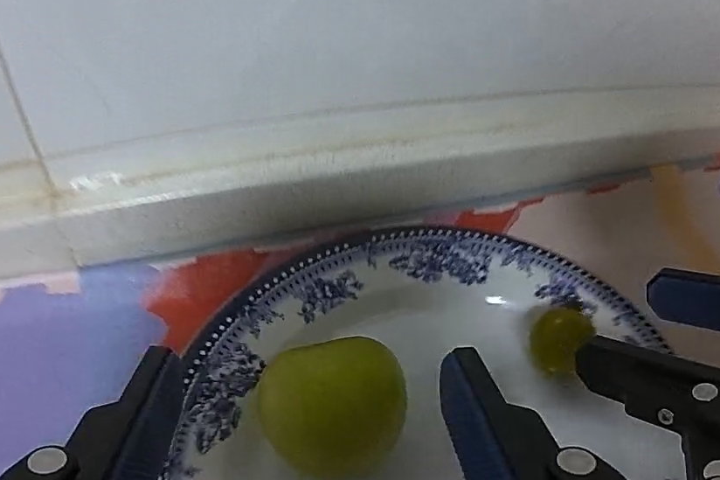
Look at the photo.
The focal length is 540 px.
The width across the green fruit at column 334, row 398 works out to 46 millimeters.
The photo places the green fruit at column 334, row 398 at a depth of 152 millimeters.
